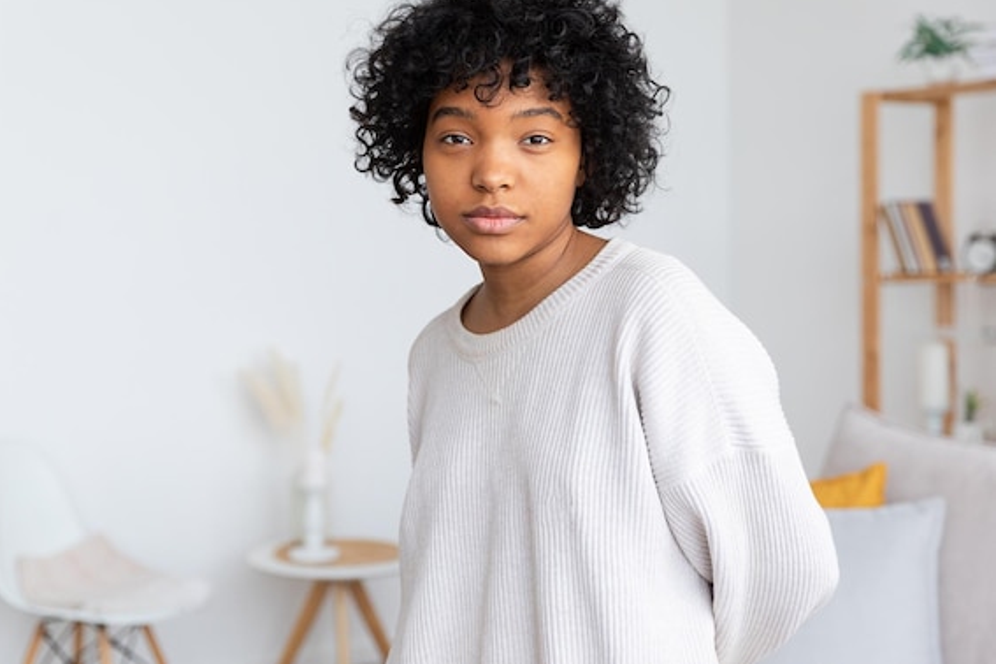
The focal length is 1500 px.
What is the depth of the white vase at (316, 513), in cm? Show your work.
Opposite edges: (308, 449), (319, 564)
Physical span ≈ 30.1 cm
Span in the image = √((319 − 308)² + (564 − 449)²) = 116 px
Depth = focal length × physical span / span in the image = 1500 × 30.1 / 116 = 389.2 cm
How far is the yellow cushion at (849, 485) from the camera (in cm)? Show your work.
Opposite edges: (813, 493), (887, 473)
Physical span ≈ 13.1 cm
Span in the image = √((887 − 813)² + (493 − 473)²) = 77 px
Depth = focal length × physical span / span in the image = 1500 × 13.1 / 77 = 255.2 cm
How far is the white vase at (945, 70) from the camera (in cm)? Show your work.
Opposite edges: (922, 69), (967, 66)
Physical span ≈ 12.1 cm
Span in the image = √((967 − 922)² + (69 − 66)²) = 45 px
Depth = focal length × physical span / span in the image = 1500 × 12.1 / 45 = 403.3 cm
